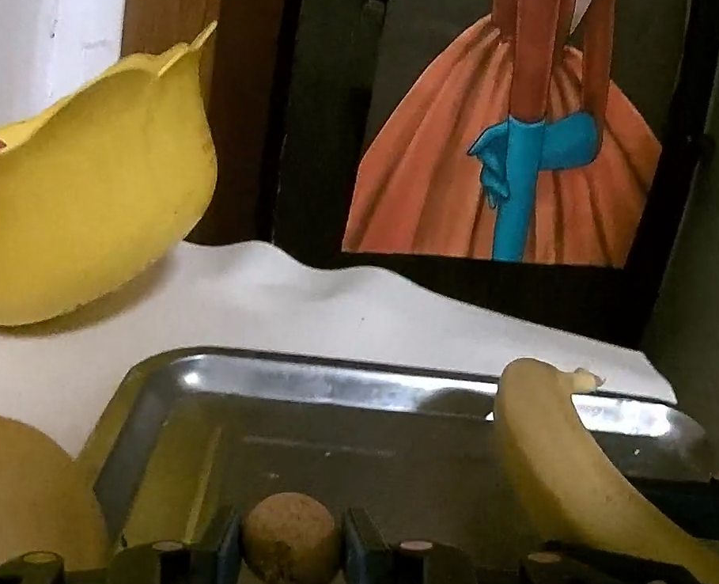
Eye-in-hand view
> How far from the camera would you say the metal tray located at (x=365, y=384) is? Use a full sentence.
Looking through the camera, the metal tray located at (x=365, y=384) is about 10.9 inches away.
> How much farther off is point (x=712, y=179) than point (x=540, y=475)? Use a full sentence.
Along the optical axis, point (x=712, y=179) is offset behind point (x=540, y=475) by 41.8 inches.
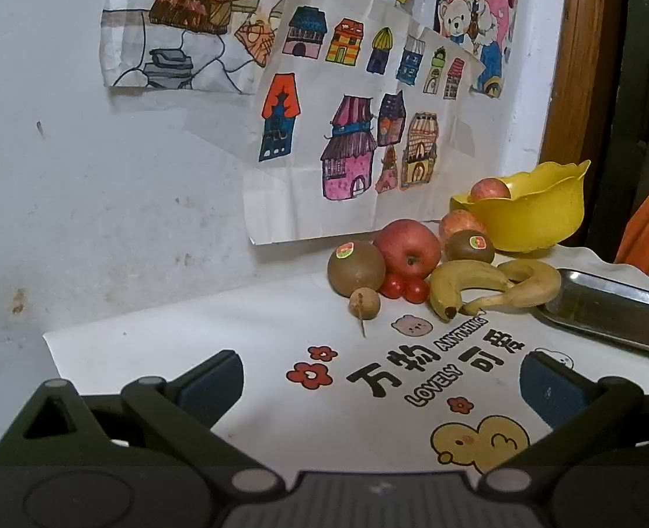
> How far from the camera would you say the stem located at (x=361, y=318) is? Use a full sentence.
Looking through the camera, the stem located at (x=361, y=318) is about 15.1 inches away.
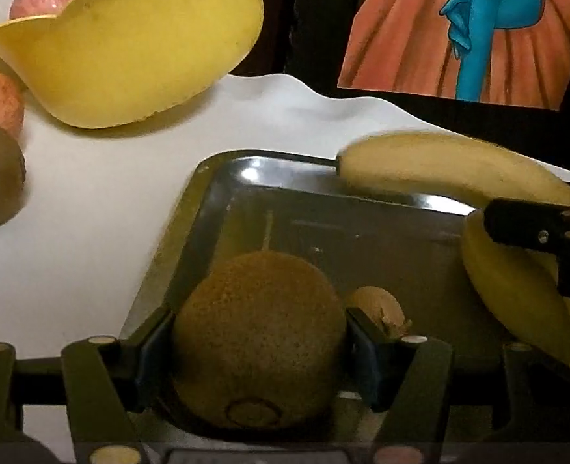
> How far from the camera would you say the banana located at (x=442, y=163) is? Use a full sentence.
Looking through the camera, the banana located at (x=442, y=163) is about 8.0 inches away.
